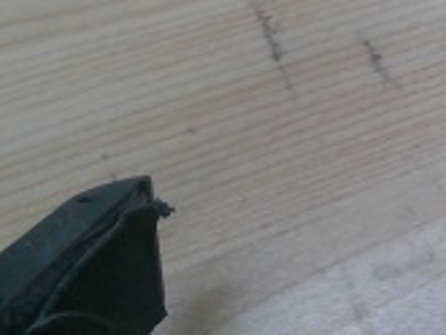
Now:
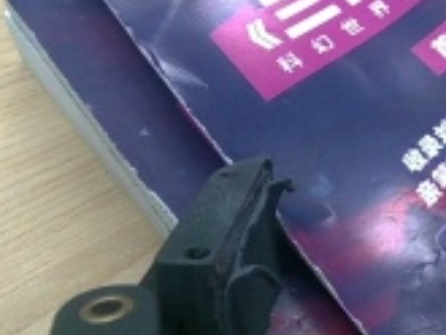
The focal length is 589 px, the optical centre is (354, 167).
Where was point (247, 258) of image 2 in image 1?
on the gripper
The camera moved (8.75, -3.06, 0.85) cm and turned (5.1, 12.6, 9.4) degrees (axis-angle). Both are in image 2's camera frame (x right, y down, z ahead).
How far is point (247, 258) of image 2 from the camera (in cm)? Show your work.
In image 1: it moves with the camera, so can't triangulate
Depth ~ 7.8 cm
